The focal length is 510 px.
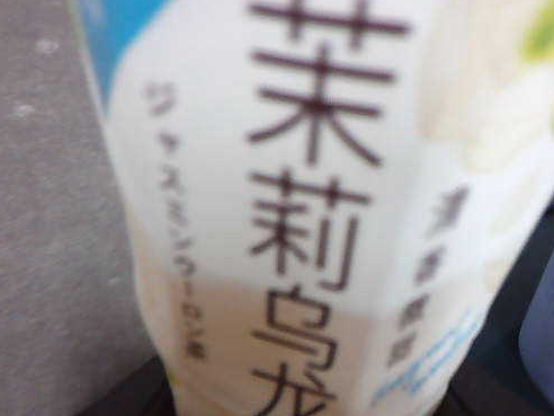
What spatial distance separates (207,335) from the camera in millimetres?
70

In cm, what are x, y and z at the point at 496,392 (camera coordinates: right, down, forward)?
(3.7, 3.1, 8.5)

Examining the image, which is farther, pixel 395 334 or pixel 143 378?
pixel 143 378

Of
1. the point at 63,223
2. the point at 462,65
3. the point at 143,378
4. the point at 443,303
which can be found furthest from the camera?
the point at 63,223

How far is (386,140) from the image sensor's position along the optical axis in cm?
4.6

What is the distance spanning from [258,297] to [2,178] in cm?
25.4

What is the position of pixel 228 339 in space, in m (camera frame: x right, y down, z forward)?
(-0.007, 0.018, 0.069)

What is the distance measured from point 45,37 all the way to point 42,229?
0.196 metres

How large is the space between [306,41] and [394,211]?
1.9 cm

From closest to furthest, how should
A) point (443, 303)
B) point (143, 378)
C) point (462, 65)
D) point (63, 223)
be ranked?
point (462, 65) < point (443, 303) < point (143, 378) < point (63, 223)

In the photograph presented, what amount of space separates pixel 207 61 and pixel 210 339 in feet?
0.128

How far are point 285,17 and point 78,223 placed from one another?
9.16 inches

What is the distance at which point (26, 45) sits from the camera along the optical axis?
0.373 metres

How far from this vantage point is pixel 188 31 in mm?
46

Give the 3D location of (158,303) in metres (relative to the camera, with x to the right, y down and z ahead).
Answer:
(-0.017, 0.014, 0.074)

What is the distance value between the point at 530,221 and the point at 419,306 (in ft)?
0.058

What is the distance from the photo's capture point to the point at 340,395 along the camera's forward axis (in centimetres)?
7.0

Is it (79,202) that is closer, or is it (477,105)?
(477,105)

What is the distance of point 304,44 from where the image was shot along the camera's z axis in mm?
44

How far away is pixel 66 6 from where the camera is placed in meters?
0.420

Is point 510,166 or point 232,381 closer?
point 510,166

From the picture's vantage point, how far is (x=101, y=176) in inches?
10.96

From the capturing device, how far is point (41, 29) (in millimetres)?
390
